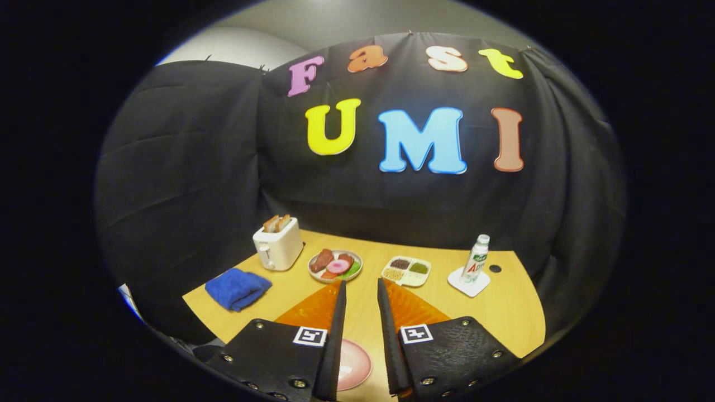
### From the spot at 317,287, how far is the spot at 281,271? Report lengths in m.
0.181m

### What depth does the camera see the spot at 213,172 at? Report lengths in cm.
77.7cm

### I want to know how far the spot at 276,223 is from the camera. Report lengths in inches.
26.0in

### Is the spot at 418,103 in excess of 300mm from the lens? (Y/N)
Y

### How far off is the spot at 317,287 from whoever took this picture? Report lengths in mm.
544mm

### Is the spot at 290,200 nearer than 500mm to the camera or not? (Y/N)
N

